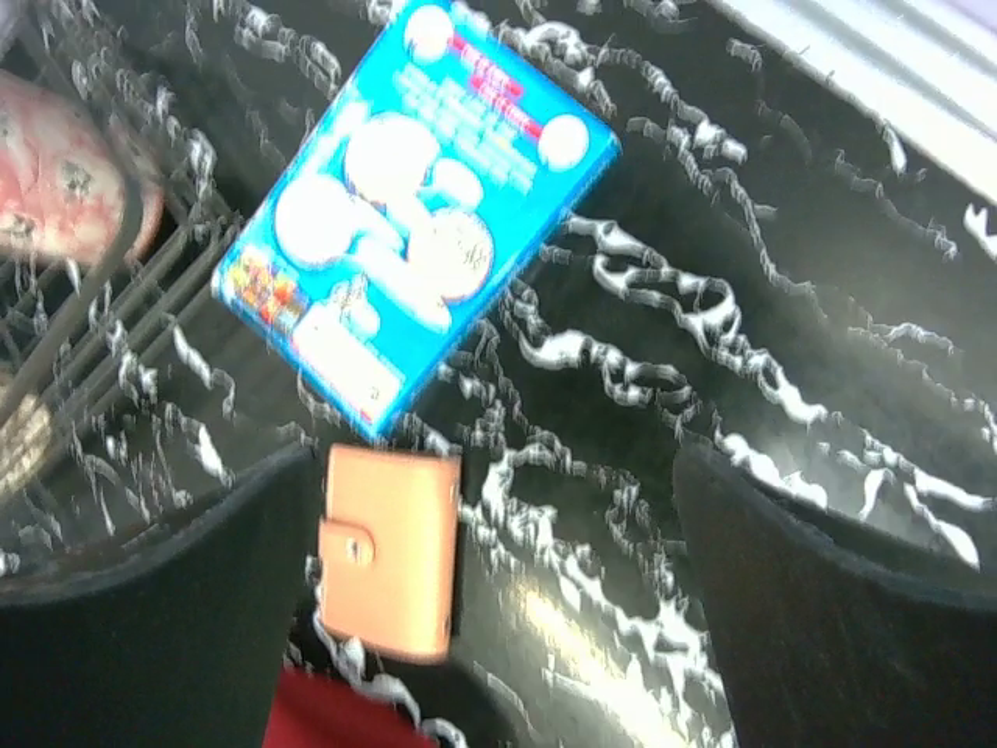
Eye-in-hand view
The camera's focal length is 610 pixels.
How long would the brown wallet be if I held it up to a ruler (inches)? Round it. 4
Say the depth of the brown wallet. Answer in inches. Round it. 13
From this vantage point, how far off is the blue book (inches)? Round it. 12
